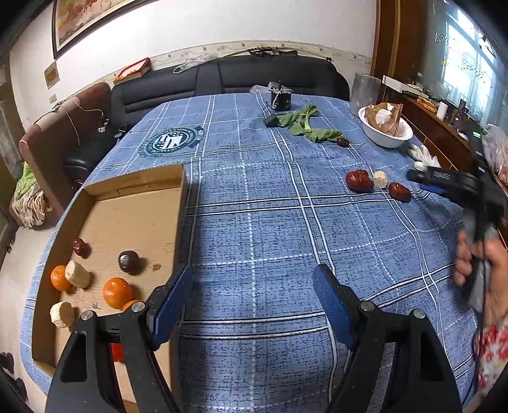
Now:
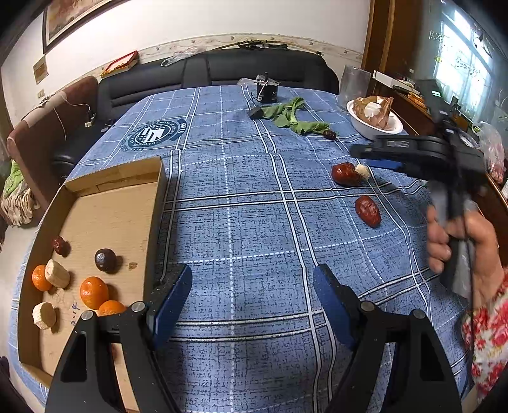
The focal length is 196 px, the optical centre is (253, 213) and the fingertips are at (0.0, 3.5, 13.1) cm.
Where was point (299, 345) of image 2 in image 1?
[317, 341]
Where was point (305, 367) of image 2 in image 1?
[322, 362]
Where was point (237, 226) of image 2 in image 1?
[258, 231]
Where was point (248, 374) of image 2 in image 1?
[268, 369]
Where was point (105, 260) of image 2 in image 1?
[129, 261]
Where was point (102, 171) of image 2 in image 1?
[123, 175]
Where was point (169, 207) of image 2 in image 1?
[191, 212]
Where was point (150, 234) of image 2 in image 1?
[176, 237]
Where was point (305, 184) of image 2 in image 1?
[321, 191]
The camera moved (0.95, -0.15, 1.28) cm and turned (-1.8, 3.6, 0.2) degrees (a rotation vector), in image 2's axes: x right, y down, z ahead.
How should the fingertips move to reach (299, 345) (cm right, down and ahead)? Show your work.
Same point in image 1: (317, 341)
Lens distortion: too large to triangulate
Depth ≈ 14.0 cm
Right of the camera ≈ 4.1 cm
Down from the camera ≈ 11.5 cm
Offset = (right, down, depth) - fingertips = (4.1, 11.5, 14.0) - (0.0, 3.5, 13.1) = (4.1, 8.0, 0.9) cm
Between the fingers? no
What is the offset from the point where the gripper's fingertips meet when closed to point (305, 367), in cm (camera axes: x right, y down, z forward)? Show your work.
Same point in image 1: (322, 362)
Lens distortion: noticeable, but triangulation still works here
With the camera's turn undone = (322, 362) rotated by (1.8, -3.6, -0.2) degrees = (308, 350)
Shift in y = 350 - 367 = -17 px
Pixels from centre = 350 - 213 = 137 px
Depth = (focal length · move down - pixels from centre · move ahead) / shift = (196 · (-0.15) - 137 · 1.28) / (-17) = (-29.4 - 175.36) / (-17) = -204.76 / (-17) = 12.0 cm
Right of the camera ≈ 4.3 cm
Down from the camera ≈ 12.7 cm
Offset = (right, down, depth) - fingertips = (4.3, 12.7, 12.0) - (0.0, 3.5, 13.1) = (4.3, 9.2, -1.1) cm
Between the fingers? no
